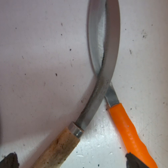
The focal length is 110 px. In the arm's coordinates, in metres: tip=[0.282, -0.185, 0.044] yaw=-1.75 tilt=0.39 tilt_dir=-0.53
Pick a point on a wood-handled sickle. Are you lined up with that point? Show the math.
Wood-handled sickle: at (52, 157)
Spot straight below the gripper: (66, 149)
Gap right in the image ≈ -0.014 m
Gap up in the image ≈ -0.006 m
Image right, in the arm's axes = (cos(yaw), sin(yaw)) = (cos(-1.75), sin(-1.75)) = (-0.178, -0.984)
Image up, in the arm's axes = (-sin(yaw), cos(yaw)) = (0.984, -0.178)
Move = gap right * image right + gap up * image up = -0.014 * (-0.178, -0.984) + (-0.006) * (0.984, -0.178) = (-0.003, 0.015) m
Goal = tip + move = (0.282, -0.185) + (-0.003, 0.015) = (0.279, -0.170) m
Distance to move = sqrt((-0.003)^2 + 0.015^2) = 0.015 m
Lined up (within 0.02 m)? 0.015 < 0.02, so yes
